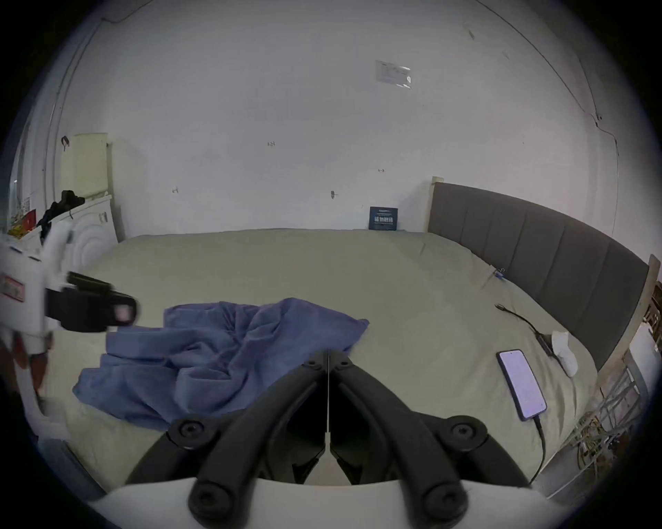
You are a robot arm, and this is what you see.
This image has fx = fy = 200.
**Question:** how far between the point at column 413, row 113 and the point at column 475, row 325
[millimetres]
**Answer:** 1166 millimeters.

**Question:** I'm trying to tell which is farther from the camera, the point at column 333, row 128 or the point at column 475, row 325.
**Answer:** The point at column 333, row 128.

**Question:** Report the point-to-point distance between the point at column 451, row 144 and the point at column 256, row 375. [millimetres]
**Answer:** 1469 millimeters.

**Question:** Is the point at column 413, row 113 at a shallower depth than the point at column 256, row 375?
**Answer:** Nope.

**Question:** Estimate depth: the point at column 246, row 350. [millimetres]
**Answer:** 270 millimeters.

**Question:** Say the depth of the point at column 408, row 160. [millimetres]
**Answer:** 993 millimeters.

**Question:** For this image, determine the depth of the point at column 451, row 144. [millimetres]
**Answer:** 951 millimeters.

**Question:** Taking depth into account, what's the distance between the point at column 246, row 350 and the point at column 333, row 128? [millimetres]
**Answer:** 1076 millimeters.

